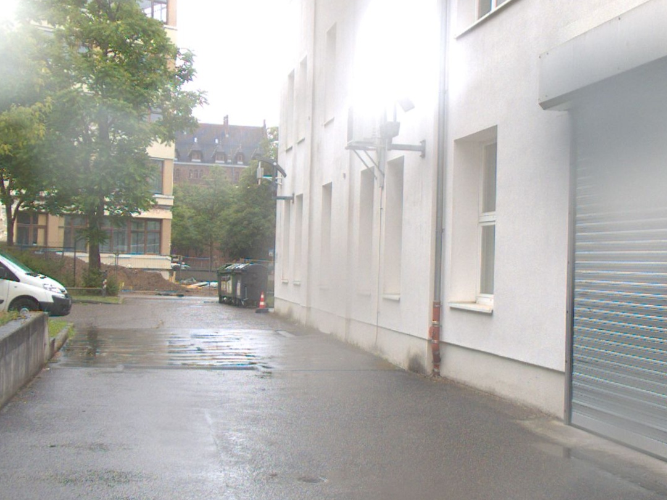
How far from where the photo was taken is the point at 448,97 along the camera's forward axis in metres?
14.9

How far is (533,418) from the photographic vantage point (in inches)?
423

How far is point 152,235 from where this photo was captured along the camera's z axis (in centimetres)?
7278

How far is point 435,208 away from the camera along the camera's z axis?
15.0m

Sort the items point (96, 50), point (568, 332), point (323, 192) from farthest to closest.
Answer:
1. point (96, 50)
2. point (323, 192)
3. point (568, 332)

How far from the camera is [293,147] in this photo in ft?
91.9

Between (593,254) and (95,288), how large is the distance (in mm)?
33096

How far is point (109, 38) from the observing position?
129 ft

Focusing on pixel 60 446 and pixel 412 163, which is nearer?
pixel 60 446

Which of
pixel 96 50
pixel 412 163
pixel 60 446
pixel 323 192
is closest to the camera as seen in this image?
pixel 60 446

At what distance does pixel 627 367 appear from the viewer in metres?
9.42

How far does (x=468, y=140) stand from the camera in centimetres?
1430

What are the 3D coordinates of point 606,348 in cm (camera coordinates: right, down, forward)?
(270, 93, 985)

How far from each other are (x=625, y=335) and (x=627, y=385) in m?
0.45

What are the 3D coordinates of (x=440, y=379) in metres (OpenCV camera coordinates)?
(1.57, 1.80, 14.52)

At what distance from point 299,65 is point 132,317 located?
803cm

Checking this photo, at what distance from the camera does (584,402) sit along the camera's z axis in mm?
10265

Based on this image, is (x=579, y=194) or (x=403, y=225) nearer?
(x=579, y=194)

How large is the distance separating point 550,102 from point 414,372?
610cm

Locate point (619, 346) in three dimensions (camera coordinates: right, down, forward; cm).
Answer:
(274, 88, 958)

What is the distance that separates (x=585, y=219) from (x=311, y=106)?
15136mm

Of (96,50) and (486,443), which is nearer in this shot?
(486,443)

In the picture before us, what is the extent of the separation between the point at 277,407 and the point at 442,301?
4310 mm
